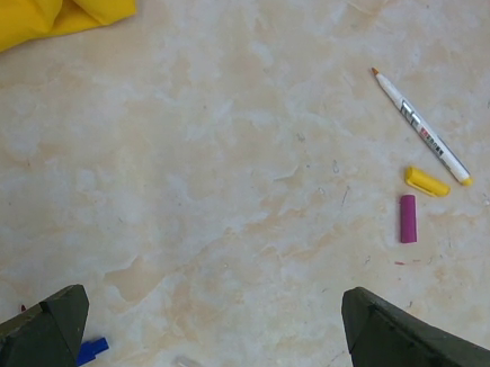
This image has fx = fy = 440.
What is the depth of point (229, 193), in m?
0.340
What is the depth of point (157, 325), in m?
0.313
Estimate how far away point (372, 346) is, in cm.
12.2
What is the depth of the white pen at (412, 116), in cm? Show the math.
True span ≈ 13.5 cm
Opposite edges: (372, 69), (470, 184)
Span in pixels = √((470 - 372)² + (184 - 69)²) = 151 px
Depth = focal length × true span / span in pixels = 440 × 13.5 / 151 = 39.3 cm
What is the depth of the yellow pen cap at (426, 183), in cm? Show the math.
True span ≈ 4.3 cm
Opposite edges: (404, 172), (447, 194)
Span in pixels = √((447 - 404)² + (194 - 172)²) = 48 px
Depth = focal length × true span / span in pixels = 440 × 4.3 / 48 = 39.4 cm
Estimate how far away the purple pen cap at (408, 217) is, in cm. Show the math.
True span ≈ 4.0 cm
Opposite edges: (408, 195), (408, 242)
Span in pixels = 242 - 195 = 47 px
Depth = focal length × true span / span in pixels = 440 × 4.0 / 47 = 37.4 cm
